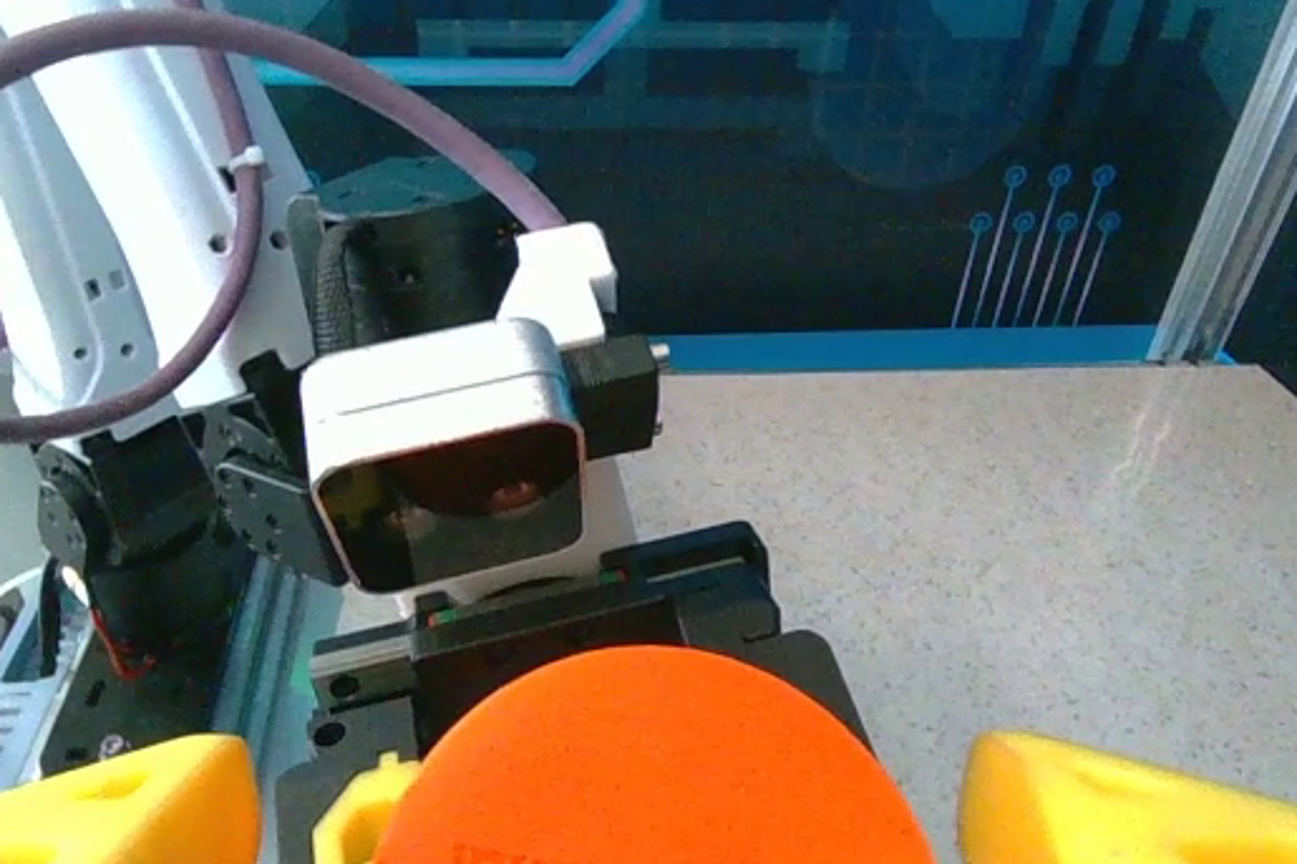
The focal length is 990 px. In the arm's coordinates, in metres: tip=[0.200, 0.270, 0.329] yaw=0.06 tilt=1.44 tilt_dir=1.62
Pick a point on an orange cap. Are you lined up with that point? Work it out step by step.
Orange cap: pixel (648, 829)
Going straight down, the gripper lands at: (607, 784)
Error right in the picture ≈ 0.002 m
Error up in the picture ≈ -0.013 m
Picture right, in the arm's axes = (cos(yaw), sin(yaw)) = (cos(0.06), sin(0.06)) = (0.998, 0.060)
Picture up, in the arm's axes = (-sin(yaw), cos(yaw)) = (-0.060, 0.998)
Move = error right × picture right + error up × picture up = 0.002 × (0.998, 0.060) + (-0.013) × (-0.060, 0.998) = (0.003, -0.013) m
New position = tip + move = (0.200, 0.270) + (0.003, -0.013) = (0.203, 0.257) m
Length of the move = √(0.003² + (-0.013)²) = 0.013 m
Lined up (within 0.02 m)? 0.013 < 0.02, so yes
